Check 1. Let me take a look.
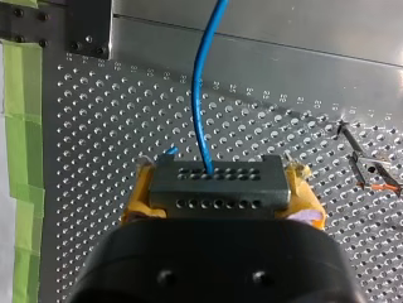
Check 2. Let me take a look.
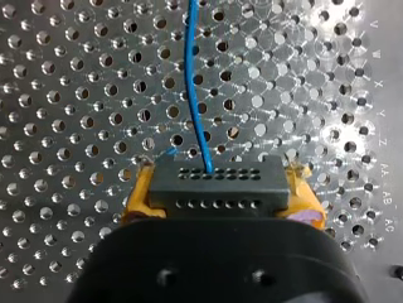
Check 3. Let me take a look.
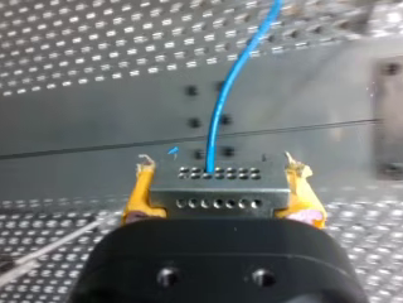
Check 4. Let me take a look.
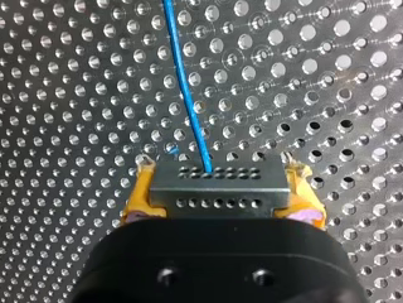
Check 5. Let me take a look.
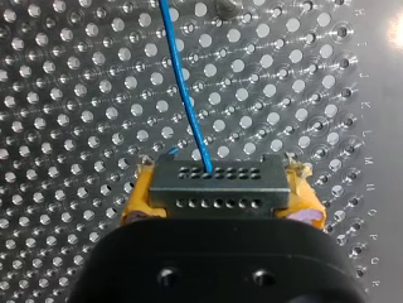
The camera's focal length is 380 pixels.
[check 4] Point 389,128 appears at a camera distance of 23.3 centimetres.
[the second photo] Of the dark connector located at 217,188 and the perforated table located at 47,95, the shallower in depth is the dark connector.
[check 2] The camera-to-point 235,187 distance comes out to 11.2 centimetres.
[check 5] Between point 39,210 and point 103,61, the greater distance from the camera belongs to point 39,210.
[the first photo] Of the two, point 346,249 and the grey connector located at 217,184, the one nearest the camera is the grey connector located at 217,184.
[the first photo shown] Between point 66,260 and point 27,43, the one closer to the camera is point 27,43.
